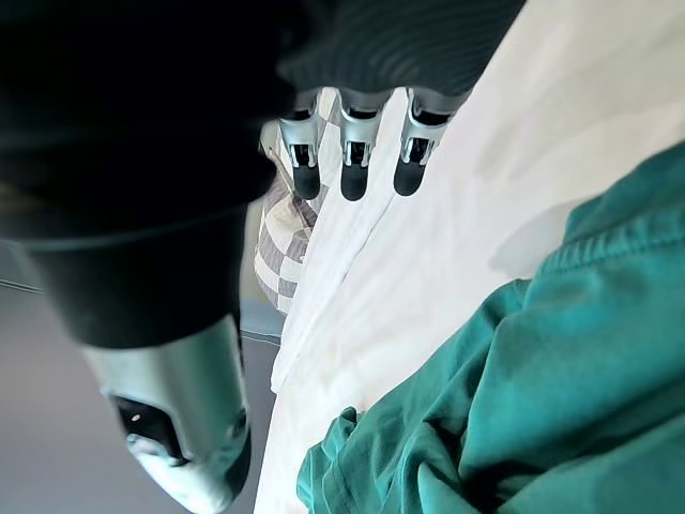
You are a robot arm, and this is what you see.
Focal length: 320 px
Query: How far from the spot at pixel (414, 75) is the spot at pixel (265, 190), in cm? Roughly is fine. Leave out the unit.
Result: 4
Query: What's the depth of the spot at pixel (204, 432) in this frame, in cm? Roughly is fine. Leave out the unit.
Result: 8
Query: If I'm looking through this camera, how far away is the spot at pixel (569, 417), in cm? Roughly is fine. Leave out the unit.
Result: 10
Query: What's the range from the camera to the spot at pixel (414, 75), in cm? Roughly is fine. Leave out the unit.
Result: 7
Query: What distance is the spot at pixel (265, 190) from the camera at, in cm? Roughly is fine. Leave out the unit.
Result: 6
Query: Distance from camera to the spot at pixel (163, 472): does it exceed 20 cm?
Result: no
